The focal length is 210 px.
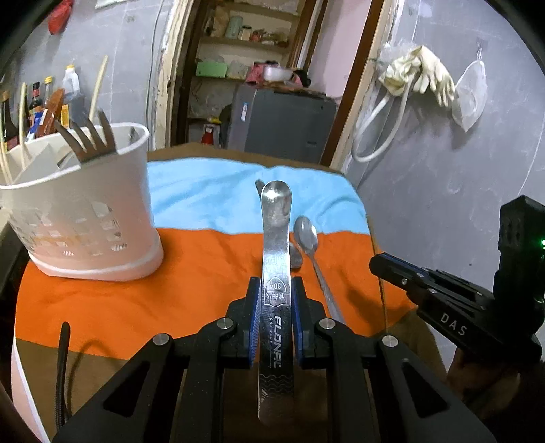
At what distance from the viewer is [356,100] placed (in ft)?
2.203

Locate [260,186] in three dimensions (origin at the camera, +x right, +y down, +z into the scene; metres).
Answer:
(-0.022, -0.068, 0.322)

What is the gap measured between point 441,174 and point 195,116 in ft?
6.053

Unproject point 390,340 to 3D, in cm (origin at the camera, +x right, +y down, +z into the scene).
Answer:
(4.6, 4.3, 6.4)

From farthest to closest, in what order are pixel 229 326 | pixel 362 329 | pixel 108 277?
pixel 362 329 > pixel 108 277 > pixel 229 326

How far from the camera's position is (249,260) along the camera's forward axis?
0.721ft

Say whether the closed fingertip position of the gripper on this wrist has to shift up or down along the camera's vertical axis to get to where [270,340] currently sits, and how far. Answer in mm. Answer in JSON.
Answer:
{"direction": "down", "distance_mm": 20}

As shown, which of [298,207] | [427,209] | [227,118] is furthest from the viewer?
[227,118]

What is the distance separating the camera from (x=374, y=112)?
0.557 metres

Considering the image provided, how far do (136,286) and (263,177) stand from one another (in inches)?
9.86

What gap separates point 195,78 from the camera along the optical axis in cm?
134.8

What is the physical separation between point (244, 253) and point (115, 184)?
0.498 ft

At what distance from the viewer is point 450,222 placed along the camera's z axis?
1.551 feet

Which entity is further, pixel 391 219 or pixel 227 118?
pixel 227 118

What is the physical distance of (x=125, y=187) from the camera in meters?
0.111

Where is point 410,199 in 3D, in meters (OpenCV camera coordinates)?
(0.489, -0.110, 0.628)

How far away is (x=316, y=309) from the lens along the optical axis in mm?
90

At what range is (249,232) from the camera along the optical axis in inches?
10.10

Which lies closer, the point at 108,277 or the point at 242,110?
the point at 108,277

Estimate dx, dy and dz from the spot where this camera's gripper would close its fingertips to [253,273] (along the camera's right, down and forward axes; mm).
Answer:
(-20, 9, 76)

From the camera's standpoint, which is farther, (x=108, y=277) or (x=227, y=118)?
(x=227, y=118)

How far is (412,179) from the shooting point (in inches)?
24.13

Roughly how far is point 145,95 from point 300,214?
1.974ft

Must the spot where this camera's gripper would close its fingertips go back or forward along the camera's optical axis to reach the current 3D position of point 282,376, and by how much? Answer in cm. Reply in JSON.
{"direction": "back", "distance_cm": 4.9}

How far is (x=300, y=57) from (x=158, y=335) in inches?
80.42

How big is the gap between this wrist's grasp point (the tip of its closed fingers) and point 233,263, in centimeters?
9.0

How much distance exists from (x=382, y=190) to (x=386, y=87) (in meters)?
0.415
